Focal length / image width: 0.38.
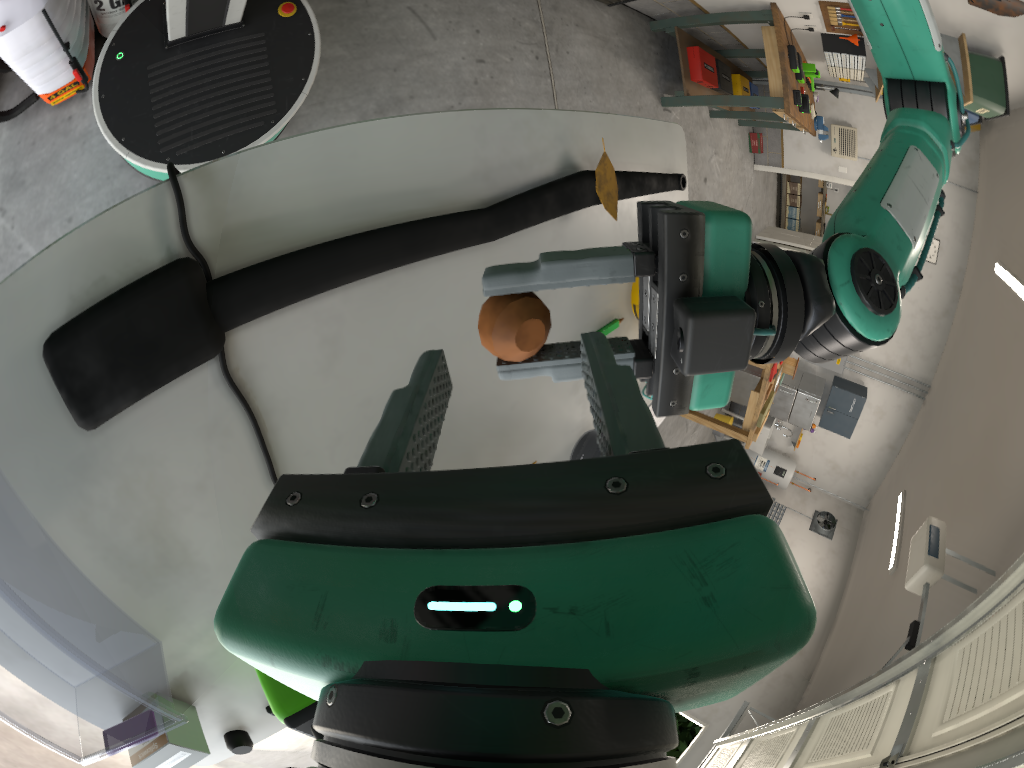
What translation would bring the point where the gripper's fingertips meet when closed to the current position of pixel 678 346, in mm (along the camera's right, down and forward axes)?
(76, -8, 3)

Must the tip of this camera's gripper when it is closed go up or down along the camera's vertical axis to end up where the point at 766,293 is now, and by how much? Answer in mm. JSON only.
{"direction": "up", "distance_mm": 35}

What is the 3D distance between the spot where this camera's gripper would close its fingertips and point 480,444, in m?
0.282

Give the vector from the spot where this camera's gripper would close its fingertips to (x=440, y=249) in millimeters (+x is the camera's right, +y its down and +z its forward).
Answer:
(-58, -98, 131)

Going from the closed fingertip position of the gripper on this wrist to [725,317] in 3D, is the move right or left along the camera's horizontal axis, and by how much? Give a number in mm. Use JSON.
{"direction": "right", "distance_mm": 91}

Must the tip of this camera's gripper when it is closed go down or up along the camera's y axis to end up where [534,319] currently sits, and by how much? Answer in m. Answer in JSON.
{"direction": "up", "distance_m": 0.021}

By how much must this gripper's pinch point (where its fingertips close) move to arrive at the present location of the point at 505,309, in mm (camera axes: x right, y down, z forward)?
(-4, -26, 18)

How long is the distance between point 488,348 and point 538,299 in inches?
1.40

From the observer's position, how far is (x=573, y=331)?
1.594 feet

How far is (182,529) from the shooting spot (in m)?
0.218

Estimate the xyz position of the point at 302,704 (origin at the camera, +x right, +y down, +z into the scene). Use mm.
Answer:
(-183, 280, 220)

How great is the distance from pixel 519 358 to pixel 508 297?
3.3cm

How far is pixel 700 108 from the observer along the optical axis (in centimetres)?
241.1

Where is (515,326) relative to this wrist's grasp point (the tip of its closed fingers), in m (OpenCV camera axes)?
(0.001, -0.018, 0.019)

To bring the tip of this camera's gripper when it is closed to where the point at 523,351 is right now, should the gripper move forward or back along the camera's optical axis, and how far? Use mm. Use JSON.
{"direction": "forward", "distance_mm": 28}

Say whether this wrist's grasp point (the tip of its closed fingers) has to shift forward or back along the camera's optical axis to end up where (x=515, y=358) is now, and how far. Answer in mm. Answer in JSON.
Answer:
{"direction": "forward", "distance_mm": 34}

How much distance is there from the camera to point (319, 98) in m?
0.859

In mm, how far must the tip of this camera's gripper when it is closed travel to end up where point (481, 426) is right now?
269

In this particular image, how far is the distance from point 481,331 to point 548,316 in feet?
0.116

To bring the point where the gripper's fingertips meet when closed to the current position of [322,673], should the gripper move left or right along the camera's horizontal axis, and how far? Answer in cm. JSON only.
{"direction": "left", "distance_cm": 3.1}
